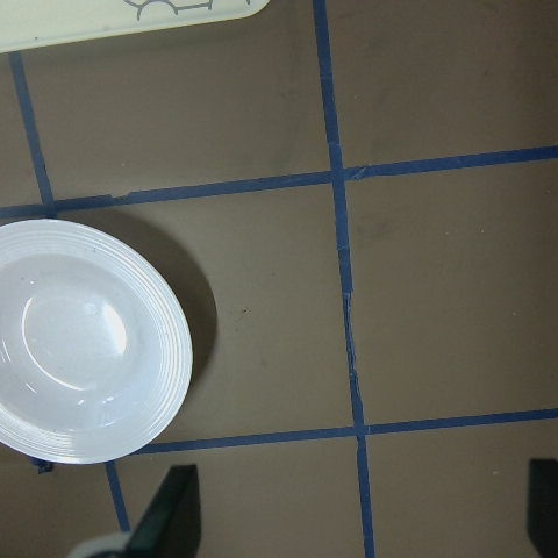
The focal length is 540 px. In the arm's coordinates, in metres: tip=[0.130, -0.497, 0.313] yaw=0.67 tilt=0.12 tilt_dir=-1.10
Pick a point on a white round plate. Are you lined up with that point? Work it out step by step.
White round plate: at (70, 355)
Going straight down, the gripper lands at: (343, 269)
Gap right in the picture ≈ -0.247 m
Gap up in the picture ≈ -0.076 m
Picture right, in the arm's axes = (cos(yaw), sin(yaw)) = (cos(0.67), sin(0.67)) = (0.784, 0.621)
Picture up, in the arm's axes = (-sin(yaw), cos(yaw)) = (-0.621, 0.784)
Move = gap right × picture right + gap up × picture up = -0.247 × (0.784, 0.621) + (-0.076) × (-0.621, 0.784) = (-0.146, -0.213) m
Goal = tip + move = (0.130, -0.497) + (-0.146, -0.213) = (-0.016, -0.710) m
Distance to move = √((-0.146)² + (-0.213)²) = 0.258 m
Lined up (within 0.02 m)? 0.258 ≥ 0.02, so no
